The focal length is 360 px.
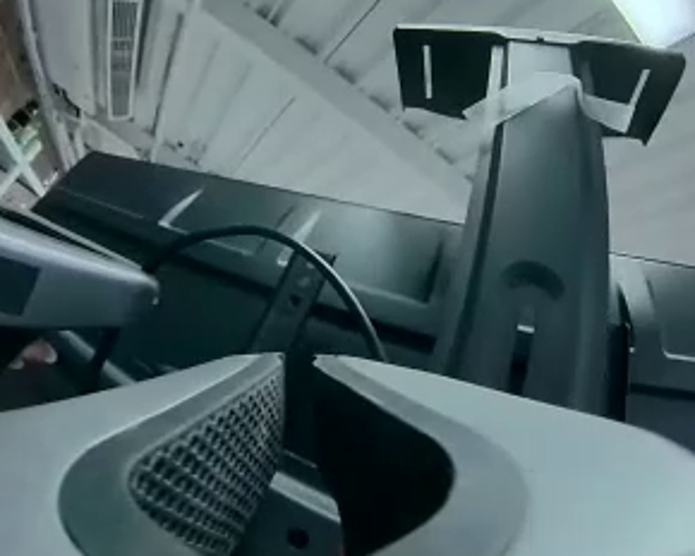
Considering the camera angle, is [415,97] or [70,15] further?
[70,15]

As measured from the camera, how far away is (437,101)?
0.35 meters

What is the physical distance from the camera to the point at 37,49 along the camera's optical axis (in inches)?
59.74

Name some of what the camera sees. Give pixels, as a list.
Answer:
- cable (276,236)

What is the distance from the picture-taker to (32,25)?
131.1 cm

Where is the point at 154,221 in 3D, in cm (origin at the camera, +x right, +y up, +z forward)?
(-21.2, 5.4, 36.5)

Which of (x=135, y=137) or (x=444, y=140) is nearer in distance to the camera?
(x=444, y=140)

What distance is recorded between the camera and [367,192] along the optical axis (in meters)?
2.46

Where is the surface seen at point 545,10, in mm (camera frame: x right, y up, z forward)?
(742, 883, 985)

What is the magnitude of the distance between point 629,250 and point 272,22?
94.36 inches

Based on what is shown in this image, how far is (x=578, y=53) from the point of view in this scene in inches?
8.81

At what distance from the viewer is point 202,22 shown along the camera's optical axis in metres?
1.24

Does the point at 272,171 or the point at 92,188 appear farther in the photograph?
the point at 272,171

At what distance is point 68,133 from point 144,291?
3623 millimetres

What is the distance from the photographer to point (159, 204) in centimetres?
38.6

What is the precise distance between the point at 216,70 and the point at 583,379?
2237 mm

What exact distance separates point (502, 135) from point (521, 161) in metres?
0.02

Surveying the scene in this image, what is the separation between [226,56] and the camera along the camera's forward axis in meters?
1.67
